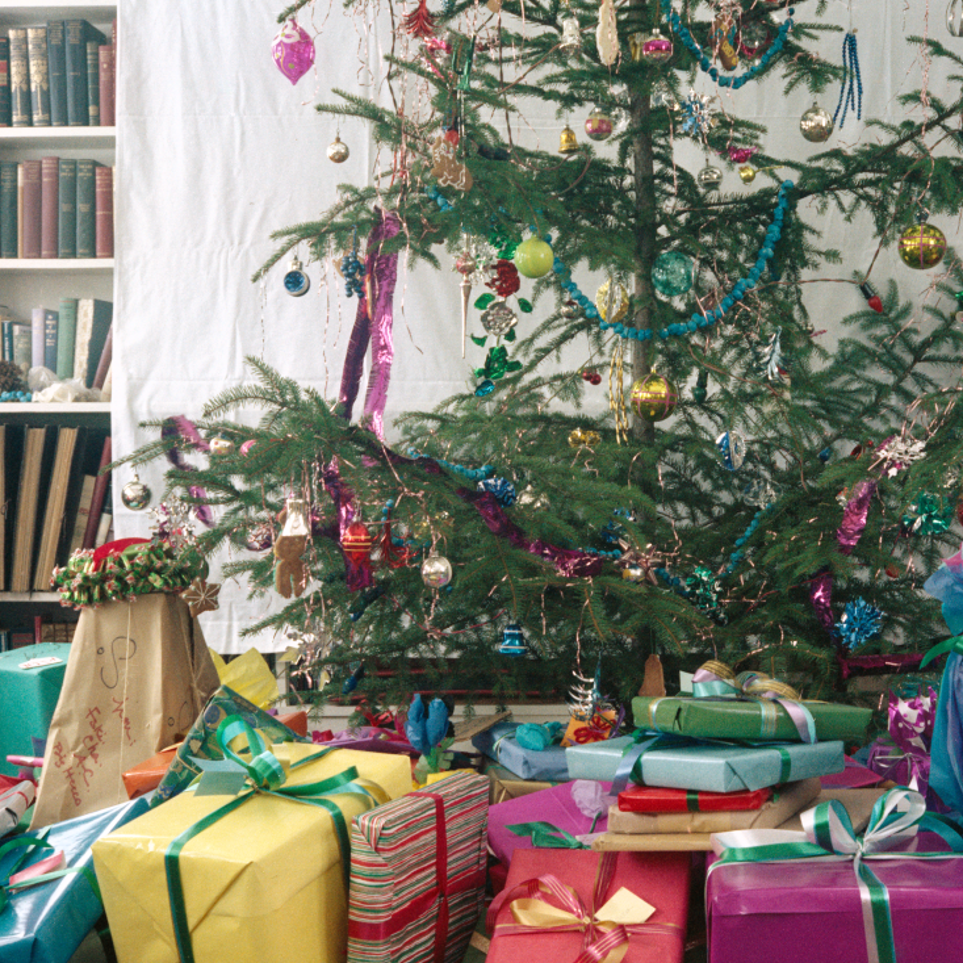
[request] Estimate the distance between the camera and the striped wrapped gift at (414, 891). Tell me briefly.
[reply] 2.24 meters from the camera.
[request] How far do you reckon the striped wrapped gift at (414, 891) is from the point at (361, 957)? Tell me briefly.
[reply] approx 0.11 meters
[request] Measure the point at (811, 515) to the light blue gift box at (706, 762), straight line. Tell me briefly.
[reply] About 0.77 meters.
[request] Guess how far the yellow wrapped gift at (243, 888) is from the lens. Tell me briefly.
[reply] Looks like 2.10 meters.
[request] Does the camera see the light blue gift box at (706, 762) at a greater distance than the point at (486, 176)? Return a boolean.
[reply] false
